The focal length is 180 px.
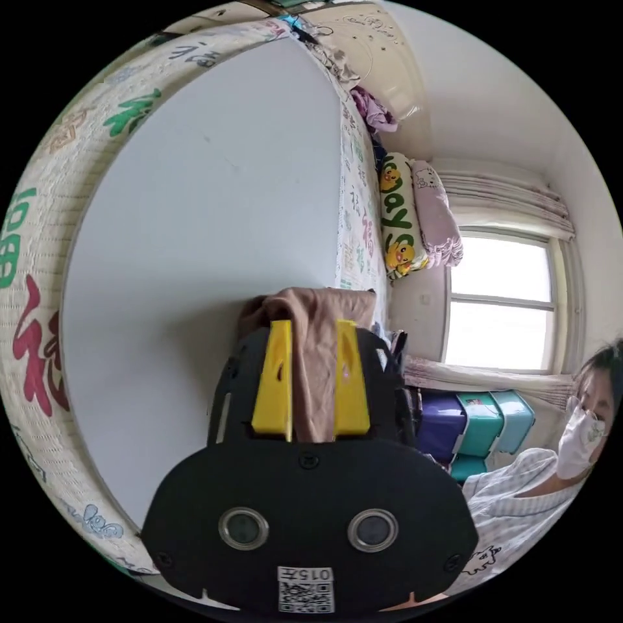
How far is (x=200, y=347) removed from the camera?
0.493 feet

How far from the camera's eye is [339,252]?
17.49 inches

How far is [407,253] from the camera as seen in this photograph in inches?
39.79

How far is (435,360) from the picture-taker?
138.2 centimetres

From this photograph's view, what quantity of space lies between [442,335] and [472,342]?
43.1cm

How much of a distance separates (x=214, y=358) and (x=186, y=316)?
5.1cm

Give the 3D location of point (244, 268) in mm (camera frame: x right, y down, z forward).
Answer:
(-77, -55, 192)

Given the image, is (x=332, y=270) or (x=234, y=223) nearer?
(x=234, y=223)

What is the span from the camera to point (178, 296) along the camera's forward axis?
0.426ft

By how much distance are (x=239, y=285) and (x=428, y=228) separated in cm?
119.0

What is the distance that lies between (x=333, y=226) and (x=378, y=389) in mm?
410

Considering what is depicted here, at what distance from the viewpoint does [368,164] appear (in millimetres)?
830

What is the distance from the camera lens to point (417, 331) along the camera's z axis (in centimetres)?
146.8

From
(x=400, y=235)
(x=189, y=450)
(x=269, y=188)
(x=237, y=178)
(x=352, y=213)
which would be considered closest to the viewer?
(x=189, y=450)

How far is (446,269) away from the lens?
4.504 ft

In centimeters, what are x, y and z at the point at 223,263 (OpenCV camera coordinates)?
(-9.1, -5.5, 16.7)

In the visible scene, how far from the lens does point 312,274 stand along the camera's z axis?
31.9 cm

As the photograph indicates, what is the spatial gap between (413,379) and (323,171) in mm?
1506

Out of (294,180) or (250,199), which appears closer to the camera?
(250,199)

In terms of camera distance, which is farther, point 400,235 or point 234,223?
point 400,235

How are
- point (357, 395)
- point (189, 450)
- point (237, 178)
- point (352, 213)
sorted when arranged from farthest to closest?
1. point (352, 213)
2. point (237, 178)
3. point (189, 450)
4. point (357, 395)

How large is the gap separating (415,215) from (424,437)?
1479mm

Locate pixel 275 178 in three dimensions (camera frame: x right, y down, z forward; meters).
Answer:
(-0.054, -0.201, 0.215)
